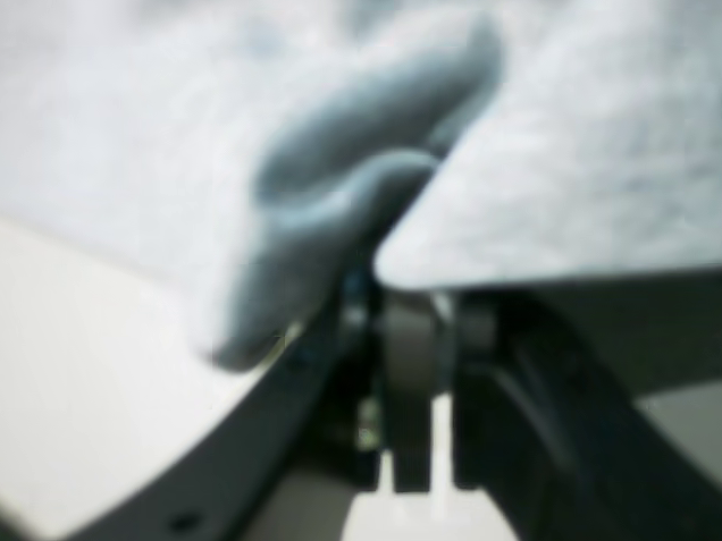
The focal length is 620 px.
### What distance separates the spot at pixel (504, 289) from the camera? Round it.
10cm

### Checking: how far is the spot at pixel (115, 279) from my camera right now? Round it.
23cm

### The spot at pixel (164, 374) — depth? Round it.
22cm

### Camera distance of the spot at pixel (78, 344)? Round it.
25cm

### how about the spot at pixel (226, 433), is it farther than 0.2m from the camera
no

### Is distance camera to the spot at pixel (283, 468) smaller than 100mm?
yes

